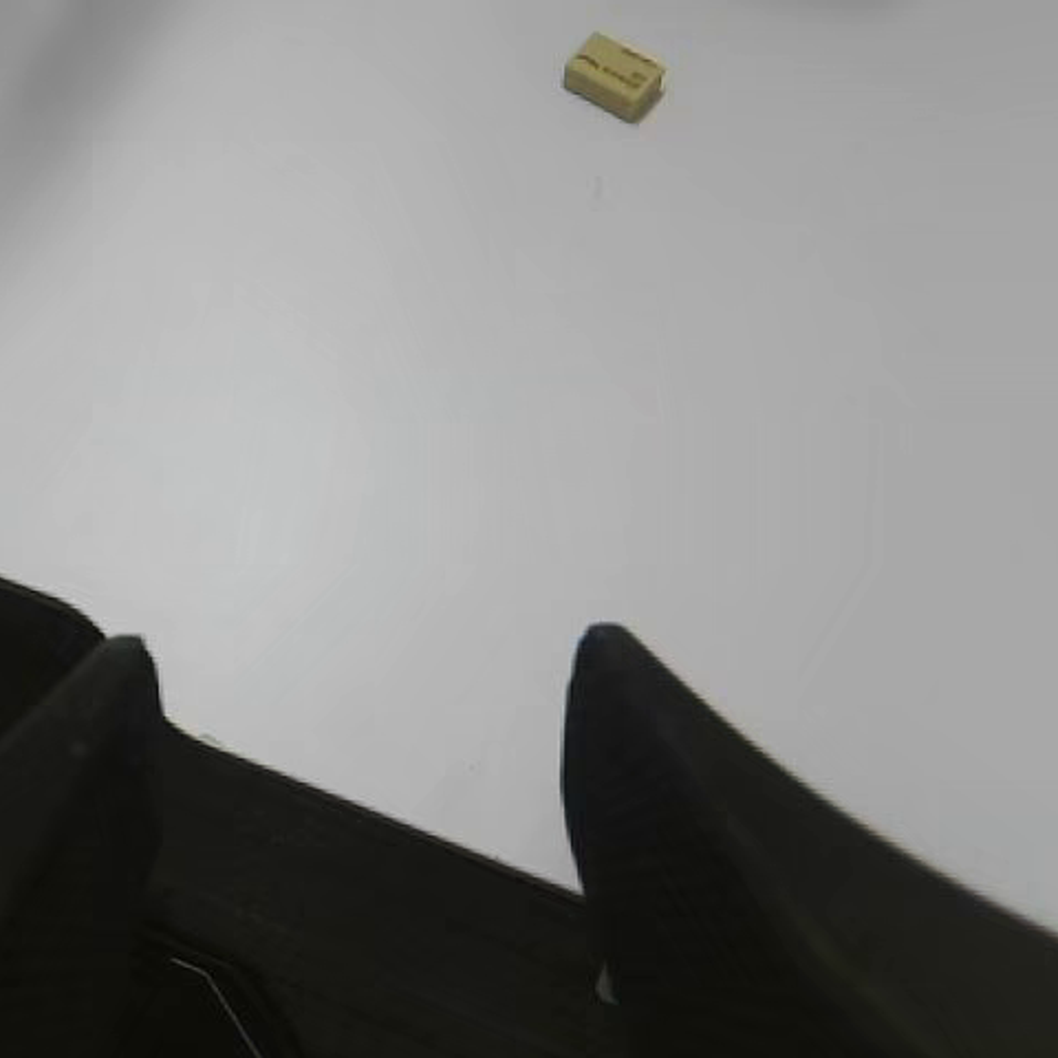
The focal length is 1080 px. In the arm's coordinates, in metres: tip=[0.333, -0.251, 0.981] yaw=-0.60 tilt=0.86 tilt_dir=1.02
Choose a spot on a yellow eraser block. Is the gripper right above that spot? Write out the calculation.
Yellow eraser block: at (611, 76)
Spot straight below the gripper: (421, 949)
Gap right in the picture ~ 0.084 m
Gap up in the picture ~ 0.273 m
Picture right, in the arm's axes = (cos(yaw), sin(yaw)) = (cos(-0.60), sin(-0.60)) = (0.825, -0.565)
Picture up, in the arm's axes = (-sin(yaw), cos(yaw)) = (0.565, 0.825)
Move = gap right * picture right + gap up * picture up = 0.084 * (0.825, -0.565) + 0.273 * (0.565, 0.825) = (0.224, 0.178) m
New position = tip + move = (0.333, -0.251) + (0.224, 0.178) = (0.557, -0.073) m
Distance to move = sqrt(0.224**2 + 0.178**2) = 0.286 m
Lined up (within 0.02 m)? 0.286 >= 0.02, so no
